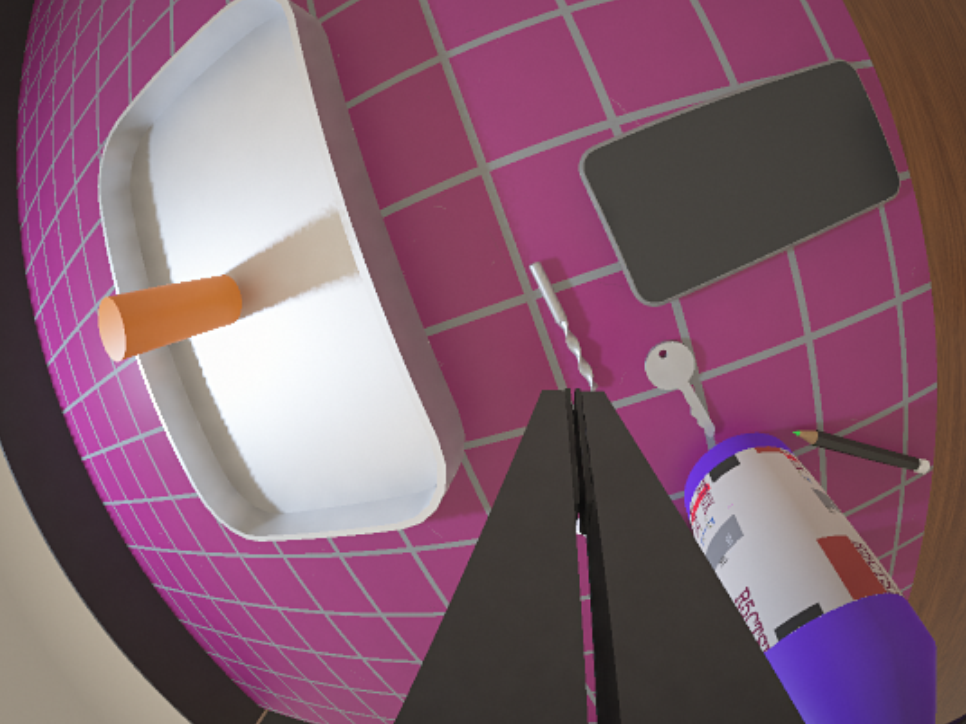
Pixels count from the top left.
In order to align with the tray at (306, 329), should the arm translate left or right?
Left.
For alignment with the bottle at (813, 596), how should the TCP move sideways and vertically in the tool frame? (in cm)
Right by 7.1 cm, down by 3.9 cm.
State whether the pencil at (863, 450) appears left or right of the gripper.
Right.
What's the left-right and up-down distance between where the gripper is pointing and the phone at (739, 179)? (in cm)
Right by 7.5 cm, up by 5.1 cm.
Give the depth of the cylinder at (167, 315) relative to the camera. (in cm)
15.2 cm.
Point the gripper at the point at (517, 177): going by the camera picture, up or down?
Up.
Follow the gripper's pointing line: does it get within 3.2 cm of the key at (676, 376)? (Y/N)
N.
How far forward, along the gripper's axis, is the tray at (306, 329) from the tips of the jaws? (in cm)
8.7 cm.
